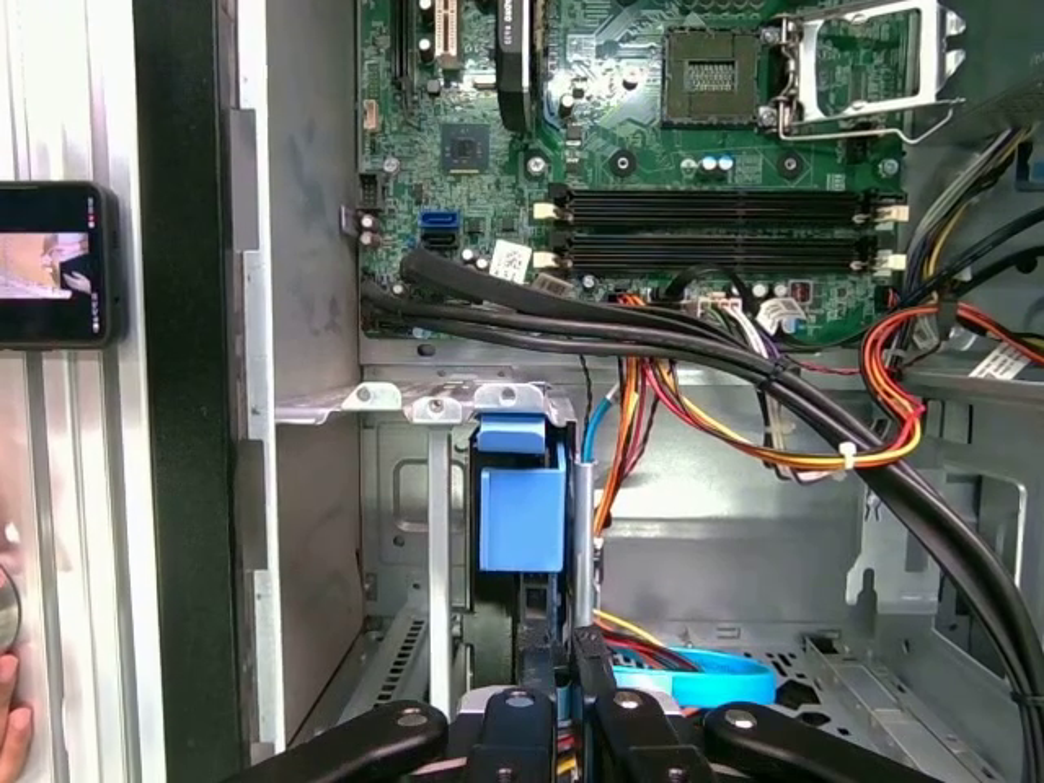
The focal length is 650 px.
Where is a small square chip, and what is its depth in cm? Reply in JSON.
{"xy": [465, 142], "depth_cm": 29.1}
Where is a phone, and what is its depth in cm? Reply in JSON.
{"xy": [59, 235], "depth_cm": 30.7}
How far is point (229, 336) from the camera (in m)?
0.147
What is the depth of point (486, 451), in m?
0.159
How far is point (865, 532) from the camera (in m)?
0.259
